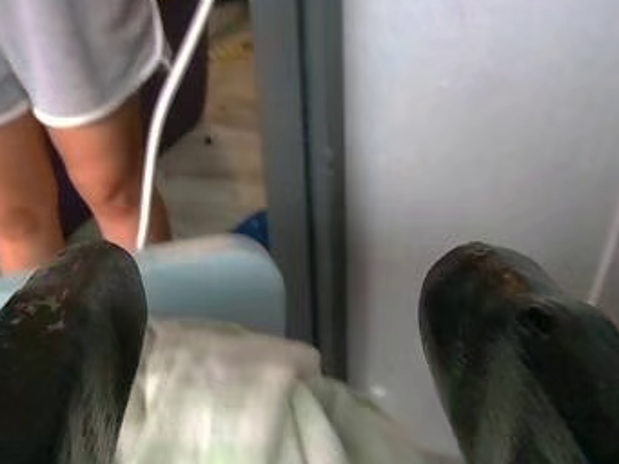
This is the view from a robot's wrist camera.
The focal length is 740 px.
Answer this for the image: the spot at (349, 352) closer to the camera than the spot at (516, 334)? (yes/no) no
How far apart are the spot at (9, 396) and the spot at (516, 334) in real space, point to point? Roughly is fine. about 51 mm
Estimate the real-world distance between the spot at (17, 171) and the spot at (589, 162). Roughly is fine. about 707 mm
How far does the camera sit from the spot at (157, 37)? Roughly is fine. about 920 mm
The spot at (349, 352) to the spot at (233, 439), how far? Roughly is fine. about 736 mm
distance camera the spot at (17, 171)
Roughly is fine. about 972 mm
